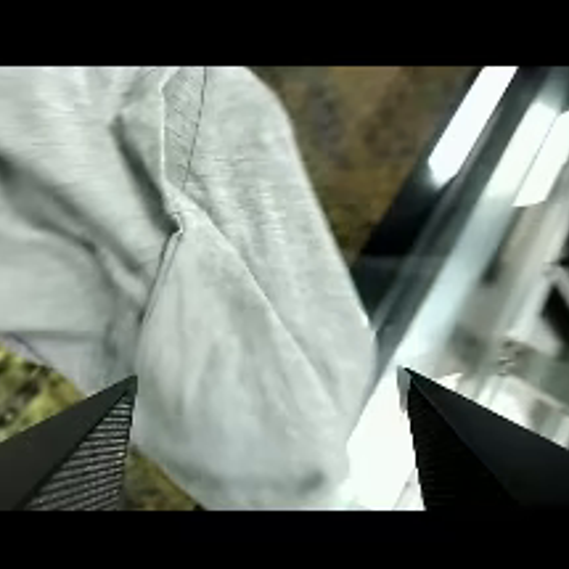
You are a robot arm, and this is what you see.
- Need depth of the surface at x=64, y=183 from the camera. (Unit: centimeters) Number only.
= 32.6
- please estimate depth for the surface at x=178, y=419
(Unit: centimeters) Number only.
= 37.2
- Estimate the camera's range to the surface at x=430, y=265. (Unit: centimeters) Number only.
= 53.5
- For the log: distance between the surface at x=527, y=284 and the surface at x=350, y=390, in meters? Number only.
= 0.235
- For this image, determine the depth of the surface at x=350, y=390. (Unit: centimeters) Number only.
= 46.5
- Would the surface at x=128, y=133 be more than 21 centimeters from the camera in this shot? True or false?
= True.
